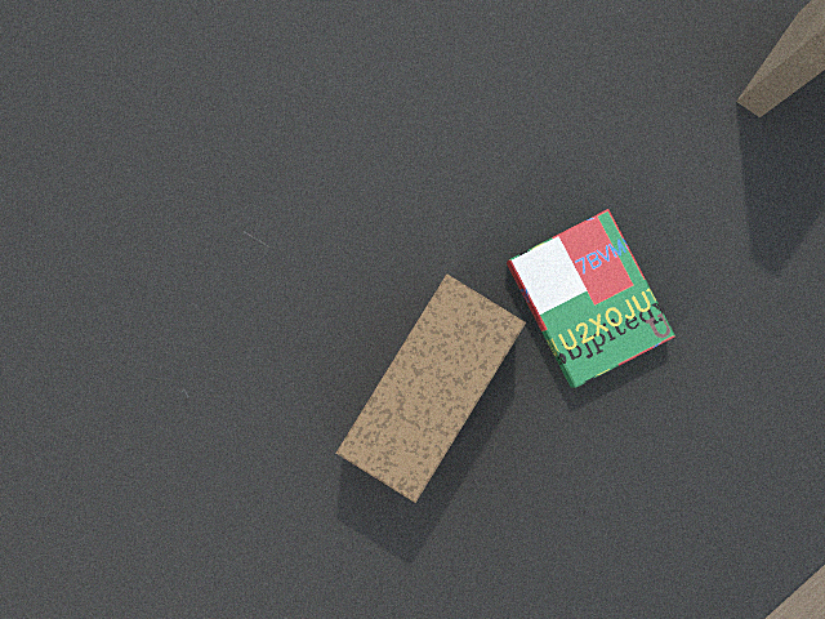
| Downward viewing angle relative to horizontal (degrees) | 87 |
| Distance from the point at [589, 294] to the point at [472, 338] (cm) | 6.3 |
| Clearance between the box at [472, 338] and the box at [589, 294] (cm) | 0.9 |
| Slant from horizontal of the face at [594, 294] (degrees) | 0 |
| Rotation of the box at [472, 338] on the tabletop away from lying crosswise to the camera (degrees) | 58 |
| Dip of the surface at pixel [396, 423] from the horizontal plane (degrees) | 0 |
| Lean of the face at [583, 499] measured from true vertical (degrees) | 90 |
